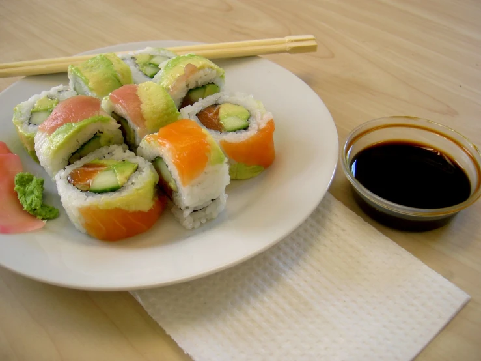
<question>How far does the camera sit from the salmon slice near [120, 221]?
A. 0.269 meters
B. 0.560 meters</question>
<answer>A</answer>
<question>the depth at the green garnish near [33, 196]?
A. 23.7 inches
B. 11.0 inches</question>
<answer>B</answer>
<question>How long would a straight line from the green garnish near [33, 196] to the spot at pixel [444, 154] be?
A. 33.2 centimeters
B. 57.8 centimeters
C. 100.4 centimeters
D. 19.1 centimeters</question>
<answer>D</answer>
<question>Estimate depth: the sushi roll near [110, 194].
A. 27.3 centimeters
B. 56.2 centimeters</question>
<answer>A</answer>
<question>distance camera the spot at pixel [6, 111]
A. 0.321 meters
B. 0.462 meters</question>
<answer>A</answer>
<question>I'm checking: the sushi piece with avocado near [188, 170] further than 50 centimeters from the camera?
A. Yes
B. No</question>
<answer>B</answer>
